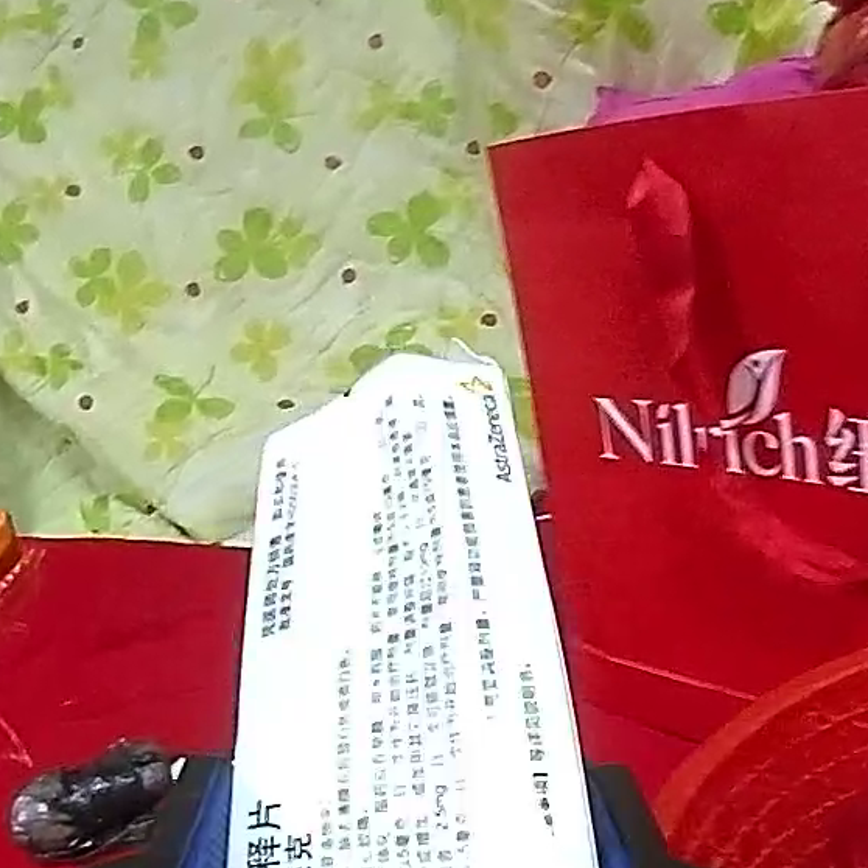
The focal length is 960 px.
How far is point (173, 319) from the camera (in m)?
1.151
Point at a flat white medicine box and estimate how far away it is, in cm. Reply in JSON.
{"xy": [417, 753], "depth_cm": 11.2}
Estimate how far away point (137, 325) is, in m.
1.153
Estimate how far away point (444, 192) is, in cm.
108.6
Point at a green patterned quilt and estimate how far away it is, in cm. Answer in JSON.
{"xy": [305, 53], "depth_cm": 106.4}
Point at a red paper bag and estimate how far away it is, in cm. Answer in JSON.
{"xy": [850, 364], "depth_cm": 35.4}
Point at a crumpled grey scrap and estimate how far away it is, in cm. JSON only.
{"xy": [91, 800], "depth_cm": 56.8}
